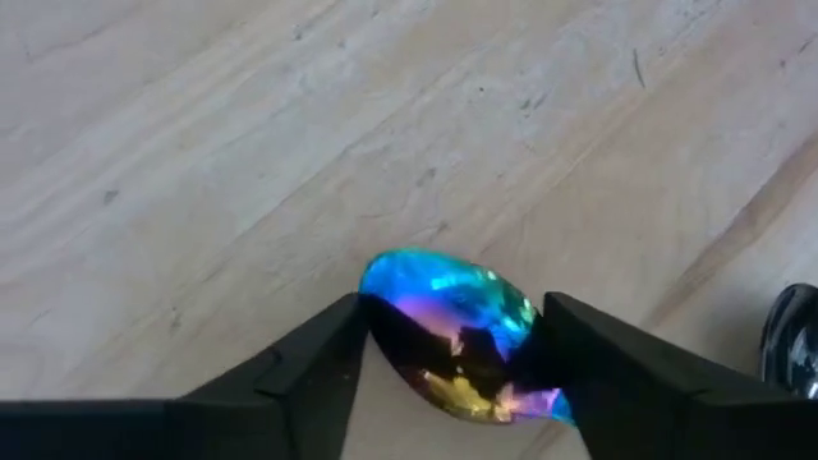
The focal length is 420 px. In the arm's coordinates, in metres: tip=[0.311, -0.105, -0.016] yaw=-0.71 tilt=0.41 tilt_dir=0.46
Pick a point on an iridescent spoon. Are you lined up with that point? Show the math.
Iridescent spoon: pixel (463, 335)
Going straight down, the gripper lands at: (450, 305)
Gap right in the picture ≈ -0.003 m
Gap up in the picture ≈ -0.003 m
Picture right, in the arm's axes = (cos(yaw), sin(yaw)) = (cos(-0.71), sin(-0.71)) = (0.758, -0.652)
Picture up, in the arm's axes = (-sin(yaw), cos(yaw)) = (0.652, 0.758)
Move = gap right × picture right + gap up × picture up = -0.003 × (0.758, -0.652) + (-0.003) × (0.652, 0.758) = (-0.004, 0.000) m
Target = tip + move = (0.311, -0.105) + (-0.004, 0.000) = (0.307, -0.105) m
Length of the move = √((-0.004)² + 0.000²) = 0.004 m
Lined up (within 0.02 m)? 0.004 < 0.02, so yes
